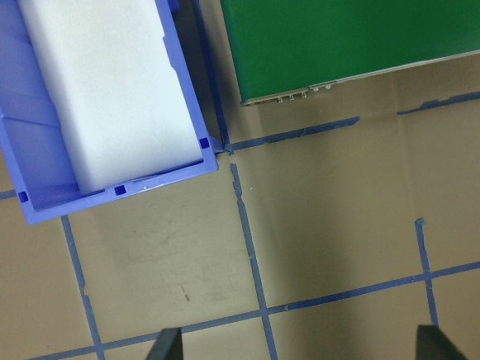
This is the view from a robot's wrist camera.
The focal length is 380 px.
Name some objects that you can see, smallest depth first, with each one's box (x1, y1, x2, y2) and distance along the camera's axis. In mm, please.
- blue plastic bin: [0, 0, 218, 224], 417 mm
- white foam sheet: [19, 0, 202, 194], 480 mm

